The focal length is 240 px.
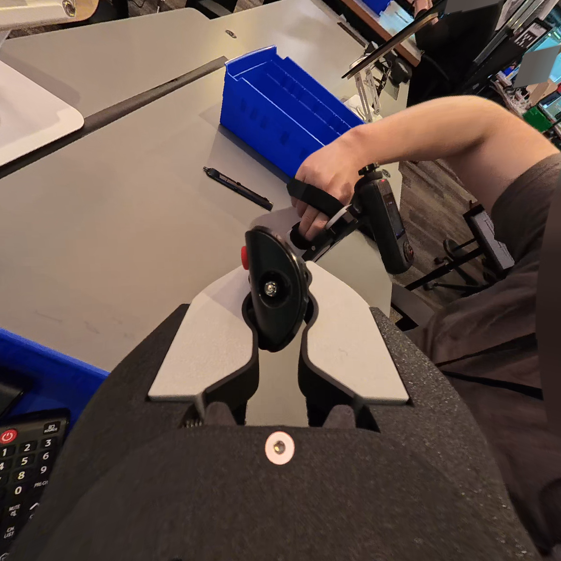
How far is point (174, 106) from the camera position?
452 millimetres

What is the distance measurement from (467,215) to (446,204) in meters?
2.363

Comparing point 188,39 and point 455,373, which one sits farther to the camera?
point 188,39

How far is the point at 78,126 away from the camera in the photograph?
1.129 feet

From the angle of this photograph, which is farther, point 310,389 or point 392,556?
point 310,389

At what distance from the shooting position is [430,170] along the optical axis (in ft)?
9.670

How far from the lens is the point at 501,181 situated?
367 millimetres

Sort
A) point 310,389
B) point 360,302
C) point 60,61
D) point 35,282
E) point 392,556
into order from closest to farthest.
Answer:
point 392,556, point 310,389, point 360,302, point 35,282, point 60,61

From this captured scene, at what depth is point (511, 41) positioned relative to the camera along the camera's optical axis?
1.412 meters

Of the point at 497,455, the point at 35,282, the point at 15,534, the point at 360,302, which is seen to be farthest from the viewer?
the point at 497,455

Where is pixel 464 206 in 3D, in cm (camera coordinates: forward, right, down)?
(294.0, 227.3, -90.7)

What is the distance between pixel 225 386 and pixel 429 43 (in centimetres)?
237.0

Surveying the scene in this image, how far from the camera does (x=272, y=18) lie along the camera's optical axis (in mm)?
927

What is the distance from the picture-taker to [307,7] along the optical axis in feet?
3.962

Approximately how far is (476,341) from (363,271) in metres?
0.218

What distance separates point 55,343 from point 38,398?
0.049 metres

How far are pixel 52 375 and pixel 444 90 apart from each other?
242.5 centimetres

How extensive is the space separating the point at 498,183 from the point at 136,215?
54.0cm

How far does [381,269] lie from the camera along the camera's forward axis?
522 millimetres

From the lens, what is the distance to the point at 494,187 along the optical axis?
377 mm

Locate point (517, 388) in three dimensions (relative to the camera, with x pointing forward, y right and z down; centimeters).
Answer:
(32.5, 32.4, 14.8)

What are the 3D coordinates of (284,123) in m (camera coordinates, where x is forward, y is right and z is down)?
(0.431, 0.008, -0.281)
